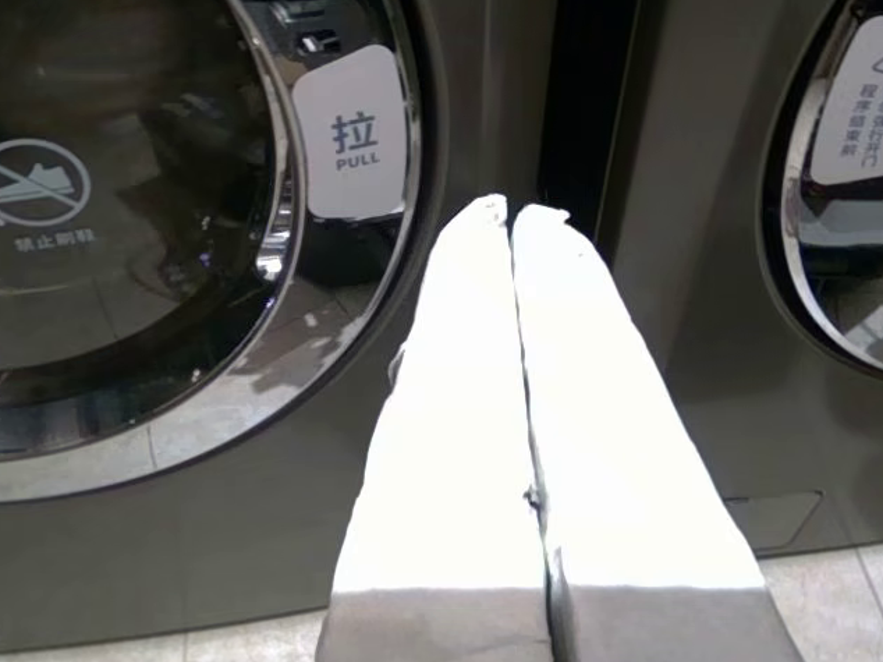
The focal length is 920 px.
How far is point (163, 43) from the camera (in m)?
0.402
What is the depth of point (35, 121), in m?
0.424
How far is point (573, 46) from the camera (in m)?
0.481
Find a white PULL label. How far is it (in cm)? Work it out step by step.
Location: (347, 95)
Edge pixels: (303, 141), (405, 127)
Apparent size = sqrt((405 - 303)**2 + (141 - 127)**2) = 103 px
Real size ~ 5.0 cm
Depth = focal length * real size / apparent size = 920 * 5.0 / 103 = 44.7 cm
